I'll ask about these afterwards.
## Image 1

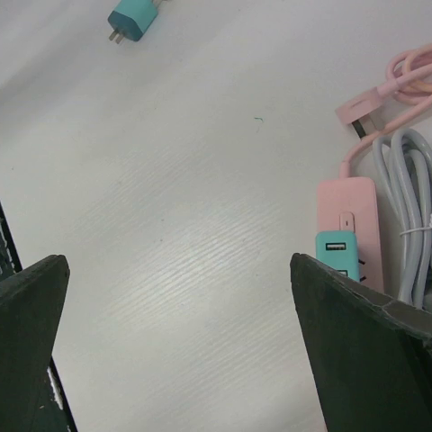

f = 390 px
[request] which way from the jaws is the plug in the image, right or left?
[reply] left
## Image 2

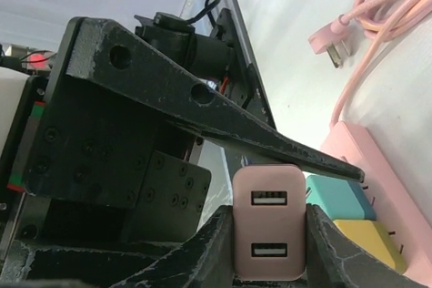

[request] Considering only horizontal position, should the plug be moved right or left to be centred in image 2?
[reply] left
